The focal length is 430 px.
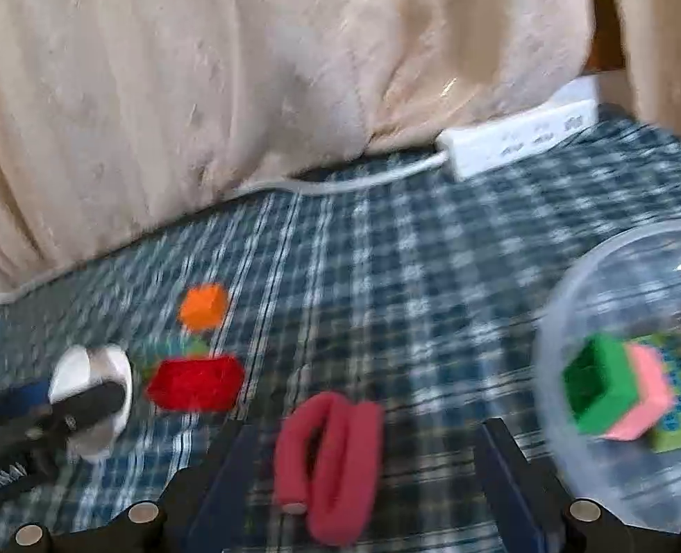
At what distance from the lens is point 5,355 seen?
1.522 ft

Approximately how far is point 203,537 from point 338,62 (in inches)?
15.94

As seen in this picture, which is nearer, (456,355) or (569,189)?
(456,355)

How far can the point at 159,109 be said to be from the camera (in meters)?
0.467

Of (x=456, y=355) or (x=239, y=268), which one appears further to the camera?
(x=239, y=268)

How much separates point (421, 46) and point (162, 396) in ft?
1.415

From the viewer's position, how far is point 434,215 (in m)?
0.359

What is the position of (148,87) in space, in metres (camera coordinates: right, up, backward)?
(-0.235, 0.234, -0.451)

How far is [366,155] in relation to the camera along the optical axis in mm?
491

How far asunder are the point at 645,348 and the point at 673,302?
0.083m

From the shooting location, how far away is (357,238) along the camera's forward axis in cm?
36.9

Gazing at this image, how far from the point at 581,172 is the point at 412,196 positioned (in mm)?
164

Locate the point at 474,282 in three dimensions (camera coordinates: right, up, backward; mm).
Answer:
(88, -3, -274)

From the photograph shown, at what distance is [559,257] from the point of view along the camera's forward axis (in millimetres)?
264

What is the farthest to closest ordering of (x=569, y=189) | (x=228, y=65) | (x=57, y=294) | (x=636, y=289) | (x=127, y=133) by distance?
(x=57, y=294), (x=127, y=133), (x=228, y=65), (x=569, y=189), (x=636, y=289)

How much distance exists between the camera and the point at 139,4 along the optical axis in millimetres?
384

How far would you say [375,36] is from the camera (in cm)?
38.5

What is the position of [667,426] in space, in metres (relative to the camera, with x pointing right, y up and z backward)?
(0.140, -0.062, -0.136)

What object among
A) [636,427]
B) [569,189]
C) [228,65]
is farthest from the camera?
[228,65]

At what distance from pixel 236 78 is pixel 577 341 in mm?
409

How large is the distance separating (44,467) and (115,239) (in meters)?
0.549

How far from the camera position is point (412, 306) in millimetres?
278

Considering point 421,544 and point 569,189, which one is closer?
point 421,544
